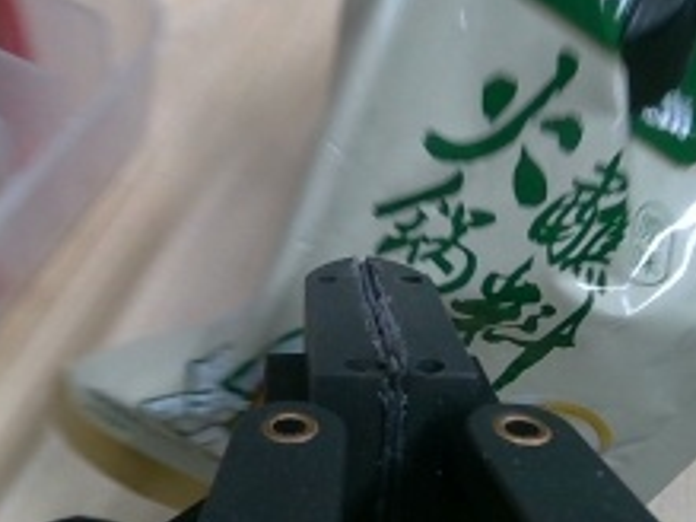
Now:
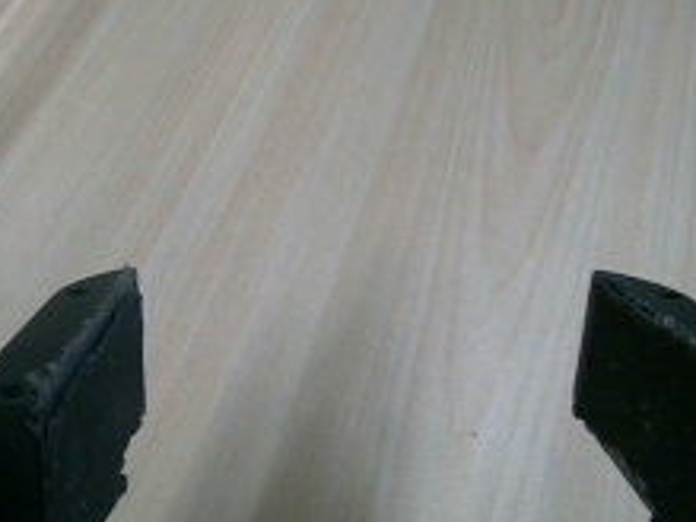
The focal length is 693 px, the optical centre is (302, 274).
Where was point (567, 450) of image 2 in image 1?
out of view
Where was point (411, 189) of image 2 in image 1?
hidden
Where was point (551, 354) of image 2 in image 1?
hidden
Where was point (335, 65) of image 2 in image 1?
hidden
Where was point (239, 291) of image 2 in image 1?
hidden
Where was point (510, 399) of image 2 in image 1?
out of view
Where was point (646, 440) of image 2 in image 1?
on the gripper
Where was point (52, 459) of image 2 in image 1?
on the gripper
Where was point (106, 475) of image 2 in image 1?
on the gripper
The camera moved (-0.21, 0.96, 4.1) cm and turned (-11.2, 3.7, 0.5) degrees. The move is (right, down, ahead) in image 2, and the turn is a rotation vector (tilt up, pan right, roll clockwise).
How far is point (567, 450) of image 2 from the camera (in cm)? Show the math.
In image 1: out of view, so can't triangulate
Estimated depth ≈ 15.6 cm
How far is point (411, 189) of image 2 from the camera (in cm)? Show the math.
In image 1: hidden, so can't triangulate
Estimated depth ≈ 17.7 cm
